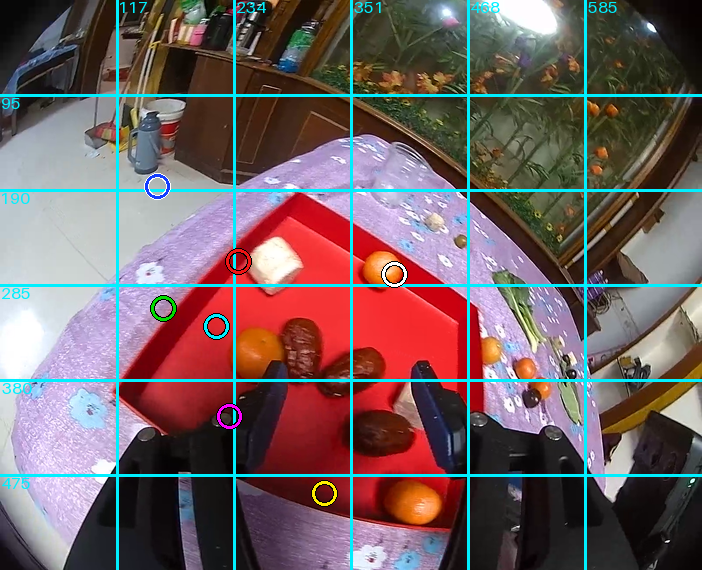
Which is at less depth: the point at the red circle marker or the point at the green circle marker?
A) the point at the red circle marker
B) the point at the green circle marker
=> B) the point at the green circle marker
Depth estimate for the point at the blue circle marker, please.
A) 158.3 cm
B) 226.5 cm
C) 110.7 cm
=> C) 110.7 cm
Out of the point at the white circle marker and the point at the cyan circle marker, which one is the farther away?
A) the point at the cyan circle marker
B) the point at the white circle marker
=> B) the point at the white circle marker
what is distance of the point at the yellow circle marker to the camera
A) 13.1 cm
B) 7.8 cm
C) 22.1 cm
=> A) 13.1 cm
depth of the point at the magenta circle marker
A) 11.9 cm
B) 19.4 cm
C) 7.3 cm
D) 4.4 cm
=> C) 7.3 cm
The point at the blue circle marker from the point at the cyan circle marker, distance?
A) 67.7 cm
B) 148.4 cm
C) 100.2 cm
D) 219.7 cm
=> B) 148.4 cm
